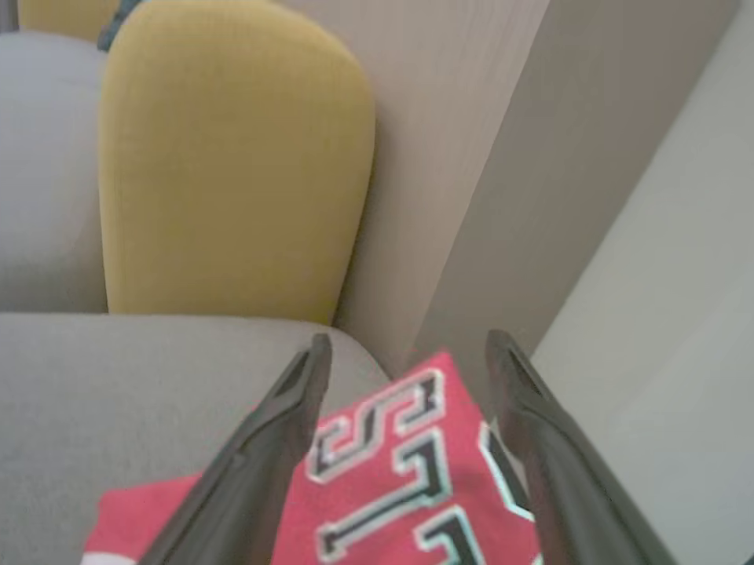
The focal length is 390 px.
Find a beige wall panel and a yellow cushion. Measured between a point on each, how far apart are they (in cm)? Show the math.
Beige wall panel: pixel (497, 156), depth ~ 35.9 cm
Yellow cushion: pixel (230, 156), depth ~ 41.0 cm
Gap across the image ~ 27.2 cm
Depth gap = 41.0 - 35.9 = 5.1 cm
Straight-line distance = sqrt(gap across the image**2 + depth gap**2) = sqrt(27.2**2 + 5.1**2) = 27.7 cm
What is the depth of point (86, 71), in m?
1.32
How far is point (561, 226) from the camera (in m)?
0.45
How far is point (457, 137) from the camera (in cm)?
38.5
